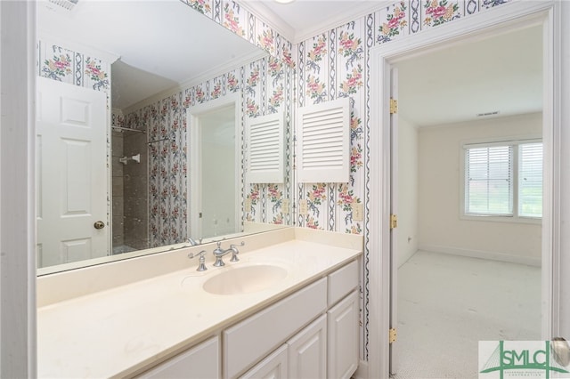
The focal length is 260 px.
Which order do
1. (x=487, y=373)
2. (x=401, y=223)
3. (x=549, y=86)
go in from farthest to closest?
(x=401, y=223) > (x=487, y=373) > (x=549, y=86)

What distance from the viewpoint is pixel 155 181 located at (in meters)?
1.27

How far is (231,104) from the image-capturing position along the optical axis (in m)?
1.71

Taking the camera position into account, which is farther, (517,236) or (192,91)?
(517,236)

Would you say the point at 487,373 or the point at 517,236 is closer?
the point at 487,373

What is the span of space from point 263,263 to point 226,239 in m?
0.28

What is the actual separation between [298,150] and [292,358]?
4.40ft

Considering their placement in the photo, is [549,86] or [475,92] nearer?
[549,86]

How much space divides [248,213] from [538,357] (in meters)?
1.80

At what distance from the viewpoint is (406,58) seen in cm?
155

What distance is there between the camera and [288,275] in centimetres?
125

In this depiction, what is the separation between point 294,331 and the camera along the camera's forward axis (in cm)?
111

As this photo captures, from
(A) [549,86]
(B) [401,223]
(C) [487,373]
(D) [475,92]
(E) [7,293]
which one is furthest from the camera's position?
(B) [401,223]

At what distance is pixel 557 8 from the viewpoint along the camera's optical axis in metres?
1.12

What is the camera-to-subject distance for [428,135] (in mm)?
5000

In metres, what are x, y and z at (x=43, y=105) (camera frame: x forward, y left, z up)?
(0.91, 0.86, 0.30)

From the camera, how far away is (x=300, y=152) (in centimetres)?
194

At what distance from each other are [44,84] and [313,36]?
163 centimetres

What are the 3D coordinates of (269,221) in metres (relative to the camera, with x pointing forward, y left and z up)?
(1.94, 0.12, -0.25)

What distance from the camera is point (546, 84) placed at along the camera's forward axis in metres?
1.15

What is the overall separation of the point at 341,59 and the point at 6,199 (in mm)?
1851

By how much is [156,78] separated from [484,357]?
280 cm

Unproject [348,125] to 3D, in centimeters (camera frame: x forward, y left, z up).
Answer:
(167, -42, 42)
